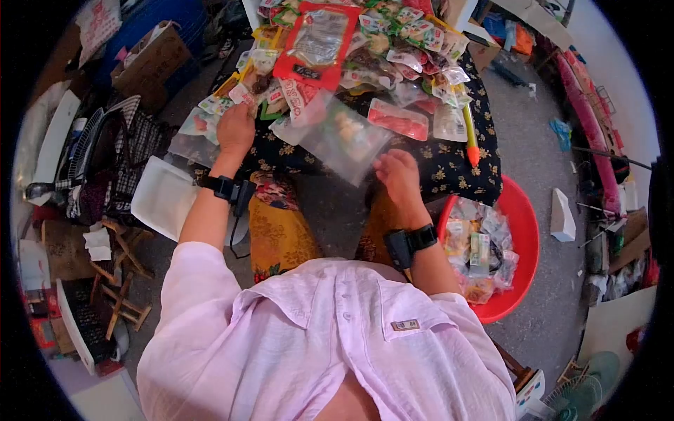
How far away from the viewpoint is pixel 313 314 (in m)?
0.226

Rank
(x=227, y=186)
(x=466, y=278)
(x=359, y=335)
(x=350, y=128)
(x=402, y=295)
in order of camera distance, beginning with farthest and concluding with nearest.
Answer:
(x=466, y=278), (x=350, y=128), (x=227, y=186), (x=402, y=295), (x=359, y=335)

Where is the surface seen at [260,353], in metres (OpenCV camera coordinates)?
(-0.076, 0.139, 0.166)

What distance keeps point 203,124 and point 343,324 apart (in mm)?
519

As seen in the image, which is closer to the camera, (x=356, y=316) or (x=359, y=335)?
(x=359, y=335)

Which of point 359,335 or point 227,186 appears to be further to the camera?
point 227,186

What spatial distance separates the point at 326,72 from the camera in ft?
1.334

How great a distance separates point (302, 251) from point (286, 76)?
389mm

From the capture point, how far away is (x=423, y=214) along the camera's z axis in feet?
1.164

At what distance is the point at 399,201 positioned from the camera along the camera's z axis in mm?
372

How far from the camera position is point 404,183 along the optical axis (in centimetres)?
36.2

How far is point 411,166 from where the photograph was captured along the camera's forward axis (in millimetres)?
369

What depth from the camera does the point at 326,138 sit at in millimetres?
421

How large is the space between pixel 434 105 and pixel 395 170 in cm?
23.9

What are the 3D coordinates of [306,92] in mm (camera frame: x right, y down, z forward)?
(-69, -257, 413)

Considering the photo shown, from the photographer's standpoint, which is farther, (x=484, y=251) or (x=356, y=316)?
(x=484, y=251)

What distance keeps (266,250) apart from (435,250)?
1.088ft

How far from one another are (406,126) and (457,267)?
0.655 meters

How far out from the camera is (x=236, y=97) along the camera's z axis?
405mm

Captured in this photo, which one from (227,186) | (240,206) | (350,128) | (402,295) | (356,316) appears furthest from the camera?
(350,128)

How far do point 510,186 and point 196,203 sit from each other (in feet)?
3.776

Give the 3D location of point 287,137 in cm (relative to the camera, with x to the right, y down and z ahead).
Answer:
(-10.6, -15.4, 42.2)

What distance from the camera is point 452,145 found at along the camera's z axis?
1.409ft
